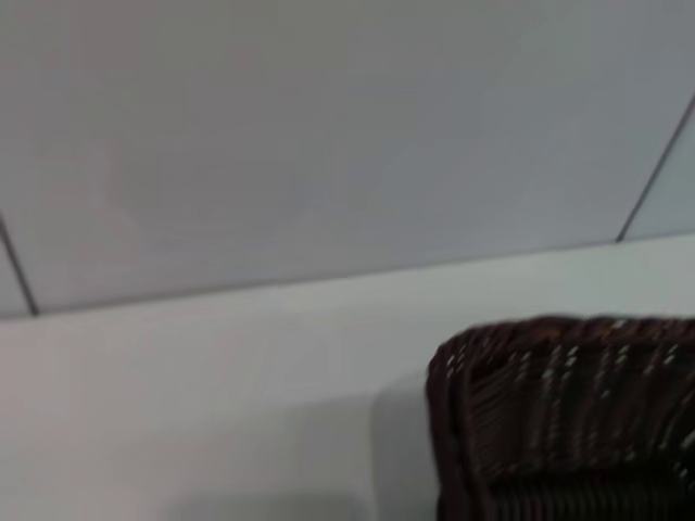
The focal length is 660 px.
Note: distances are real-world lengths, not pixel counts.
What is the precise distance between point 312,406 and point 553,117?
0.819 feet

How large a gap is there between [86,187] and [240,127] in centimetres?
10.4

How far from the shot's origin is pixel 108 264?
0.468 m

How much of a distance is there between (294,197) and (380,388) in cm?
14.6

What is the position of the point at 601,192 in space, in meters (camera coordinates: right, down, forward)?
(0.195, -0.053, 0.499)

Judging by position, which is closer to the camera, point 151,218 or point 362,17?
point 362,17

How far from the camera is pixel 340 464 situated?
422 millimetres

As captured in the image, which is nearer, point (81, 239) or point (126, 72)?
point (126, 72)

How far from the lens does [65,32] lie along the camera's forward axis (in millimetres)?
340

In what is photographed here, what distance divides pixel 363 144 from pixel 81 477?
10.67 inches

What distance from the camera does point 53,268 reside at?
0.459m

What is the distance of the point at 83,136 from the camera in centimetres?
38.8

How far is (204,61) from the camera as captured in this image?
0.367m

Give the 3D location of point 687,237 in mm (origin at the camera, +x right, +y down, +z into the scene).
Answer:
(293, -22, 564)

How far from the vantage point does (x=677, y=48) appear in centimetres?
41.3

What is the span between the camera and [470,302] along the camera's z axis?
0.517m

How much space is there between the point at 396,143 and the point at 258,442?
214mm

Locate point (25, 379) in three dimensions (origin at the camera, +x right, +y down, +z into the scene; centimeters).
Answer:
(-21.2, 7.8, 45.1)

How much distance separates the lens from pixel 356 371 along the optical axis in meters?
0.471

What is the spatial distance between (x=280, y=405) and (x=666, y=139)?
1.073ft

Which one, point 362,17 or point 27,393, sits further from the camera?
point 27,393
